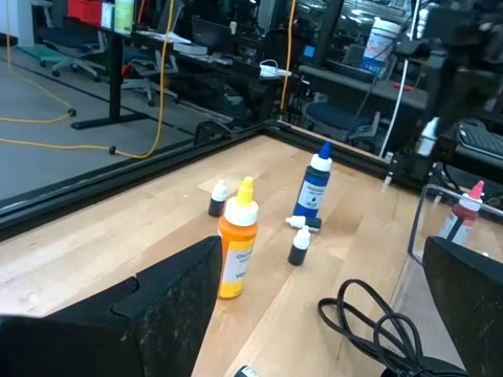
### For the yellow-orange bottle at column 237, row 223 to stay on its side of the gripper but get farther away, must it move left or right in the camera's view?
[A] left
[B] right
A

### Which way do you tap the blue bottle at column 316, row 176, left or right in this view, to close the gap between it and the yellow-orange bottle at column 237, row 223?
[A] left
[B] right
A

